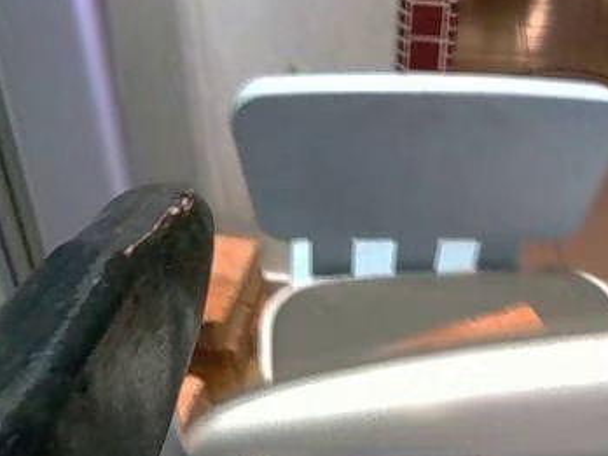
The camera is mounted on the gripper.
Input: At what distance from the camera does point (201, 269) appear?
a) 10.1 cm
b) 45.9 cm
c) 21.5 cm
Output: a
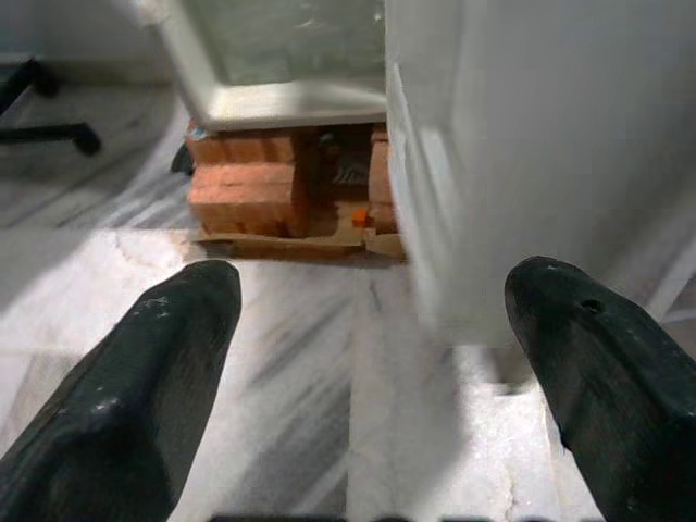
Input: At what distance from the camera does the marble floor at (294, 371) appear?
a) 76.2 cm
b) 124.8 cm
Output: a
